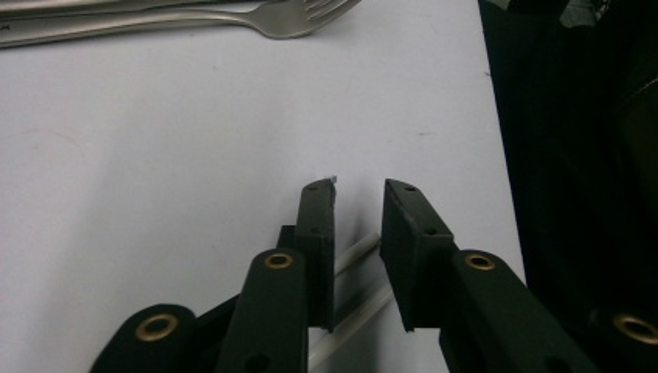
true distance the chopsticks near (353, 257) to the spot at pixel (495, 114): 9 cm
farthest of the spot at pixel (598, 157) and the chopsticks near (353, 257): the spot at pixel (598, 157)
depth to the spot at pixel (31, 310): 10 cm
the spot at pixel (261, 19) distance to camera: 15 cm
